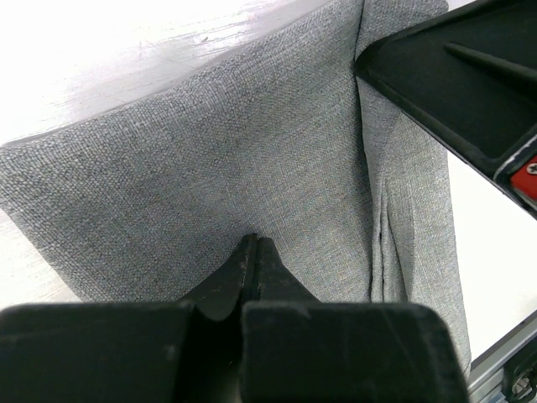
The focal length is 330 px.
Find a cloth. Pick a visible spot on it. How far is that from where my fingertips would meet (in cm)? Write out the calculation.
Where the fingertips would meet: at (257, 242), depth: about 14.9 cm
Cloth: at (137, 197), depth: about 12.0 cm
Ahead = object depth - fingertip depth = 12.0 - 14.9 = -2.9 cm
Right of the fingertips: about -4.3 cm
Down from the fingertips: about -1.9 cm
Total distance = sqrt(ahead^2 + right^2 + down^2) = sqrt((-2.9)^2 + (-4.3)^2 + (-1.9)^2) = 5.5 cm
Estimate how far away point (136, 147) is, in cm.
11.3
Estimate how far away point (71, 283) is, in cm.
12.0
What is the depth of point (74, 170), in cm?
10.7
